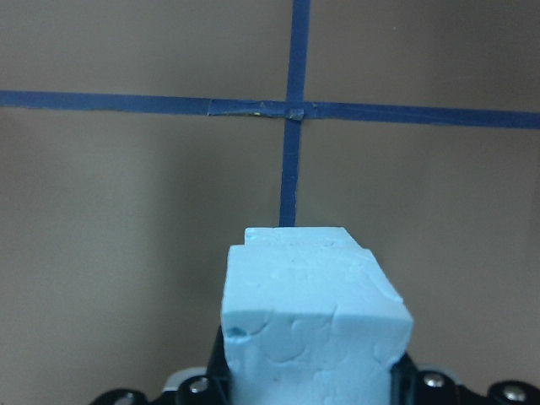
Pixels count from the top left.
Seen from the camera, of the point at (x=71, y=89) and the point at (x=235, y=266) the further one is the point at (x=71, y=89).
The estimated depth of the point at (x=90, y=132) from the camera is 22.9 cm.
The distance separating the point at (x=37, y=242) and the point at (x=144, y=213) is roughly 6.9 cm.
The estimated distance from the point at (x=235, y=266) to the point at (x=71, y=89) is 15.6 cm.
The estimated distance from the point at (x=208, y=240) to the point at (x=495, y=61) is 19.9 cm.
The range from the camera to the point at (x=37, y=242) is 23.9 cm.
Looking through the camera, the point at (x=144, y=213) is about 23.7 cm away.
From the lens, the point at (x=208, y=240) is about 24.0 cm away.
